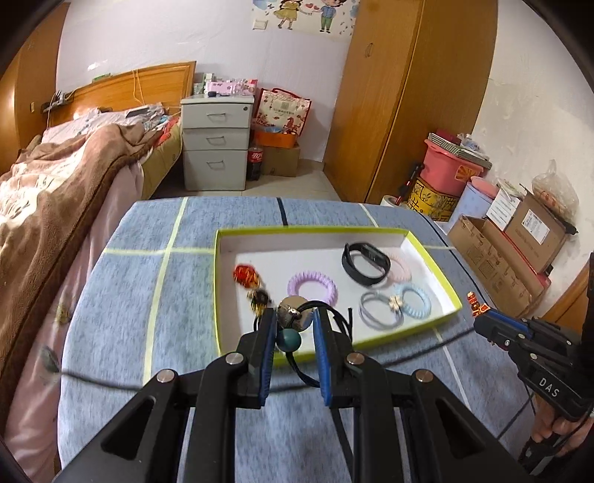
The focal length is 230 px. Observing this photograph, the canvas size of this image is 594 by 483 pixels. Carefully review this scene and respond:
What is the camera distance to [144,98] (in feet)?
3.40

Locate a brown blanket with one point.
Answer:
(48,208)

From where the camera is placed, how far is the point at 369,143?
1031 mm

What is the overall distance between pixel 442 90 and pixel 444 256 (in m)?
0.98

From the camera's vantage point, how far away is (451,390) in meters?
0.17

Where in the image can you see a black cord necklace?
[293, 327]

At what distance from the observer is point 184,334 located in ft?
0.60

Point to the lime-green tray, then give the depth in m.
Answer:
(429, 262), 0.283 m

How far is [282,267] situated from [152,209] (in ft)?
0.75

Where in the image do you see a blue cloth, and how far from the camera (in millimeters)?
[123,316], 176 millimeters

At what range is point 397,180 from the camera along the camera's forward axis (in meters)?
1.05

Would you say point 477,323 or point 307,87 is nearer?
point 477,323

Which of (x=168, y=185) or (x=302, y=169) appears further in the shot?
(x=302, y=169)

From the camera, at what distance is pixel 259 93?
1.22 meters

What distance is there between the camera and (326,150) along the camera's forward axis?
5.510 ft

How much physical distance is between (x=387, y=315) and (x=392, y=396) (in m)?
0.19

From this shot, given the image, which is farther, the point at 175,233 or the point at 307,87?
the point at 307,87

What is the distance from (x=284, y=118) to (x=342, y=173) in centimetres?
54.3

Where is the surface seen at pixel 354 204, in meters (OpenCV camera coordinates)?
(0.113, -0.094, 0.405)

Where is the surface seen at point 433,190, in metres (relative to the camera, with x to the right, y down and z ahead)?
(0.676, -0.314, 0.919)

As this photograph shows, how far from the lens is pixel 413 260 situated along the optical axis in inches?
12.24
